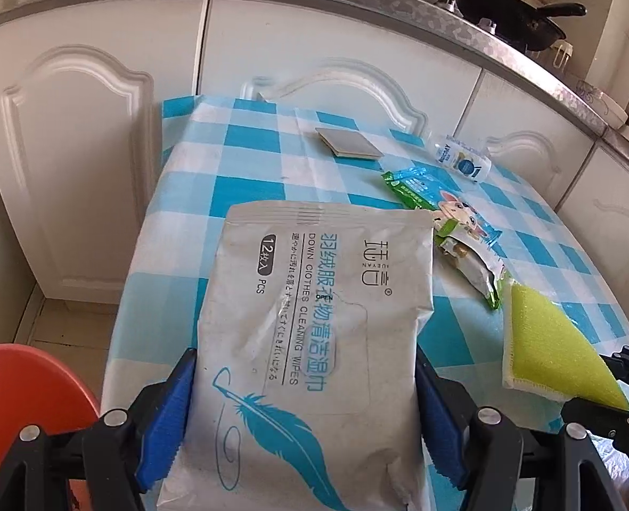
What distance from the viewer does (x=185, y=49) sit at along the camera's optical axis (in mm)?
335

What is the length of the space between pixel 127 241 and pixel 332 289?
1.798 feet

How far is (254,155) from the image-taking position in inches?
11.50

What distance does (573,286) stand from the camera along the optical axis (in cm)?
30.6

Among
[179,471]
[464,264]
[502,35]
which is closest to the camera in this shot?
[179,471]

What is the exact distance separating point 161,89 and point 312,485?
1.509ft

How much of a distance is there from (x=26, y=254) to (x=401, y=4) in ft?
2.663

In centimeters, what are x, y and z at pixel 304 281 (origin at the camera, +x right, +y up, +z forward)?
(-0.4, -1.0, 12.5)

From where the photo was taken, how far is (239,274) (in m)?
0.130

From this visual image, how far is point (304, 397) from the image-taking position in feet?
0.310

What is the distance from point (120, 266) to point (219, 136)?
42.7cm

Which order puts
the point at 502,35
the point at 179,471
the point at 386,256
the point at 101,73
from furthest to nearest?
the point at 502,35
the point at 101,73
the point at 386,256
the point at 179,471

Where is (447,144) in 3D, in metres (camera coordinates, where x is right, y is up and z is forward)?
(0.177, 0.148, 0.391)

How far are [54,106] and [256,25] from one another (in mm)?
315

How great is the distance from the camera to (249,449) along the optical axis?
8.6 centimetres

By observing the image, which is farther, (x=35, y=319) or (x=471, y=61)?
(x=35, y=319)

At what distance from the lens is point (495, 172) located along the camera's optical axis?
499 millimetres

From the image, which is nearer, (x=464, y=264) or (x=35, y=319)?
(x=464, y=264)

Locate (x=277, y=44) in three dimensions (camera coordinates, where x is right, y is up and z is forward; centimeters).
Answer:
(-4.6, 27.3, 35.8)

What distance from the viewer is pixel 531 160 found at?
0.547 m

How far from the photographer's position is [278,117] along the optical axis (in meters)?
0.379

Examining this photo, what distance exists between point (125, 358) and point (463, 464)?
0.469ft

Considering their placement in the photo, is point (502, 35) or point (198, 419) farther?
point (502, 35)
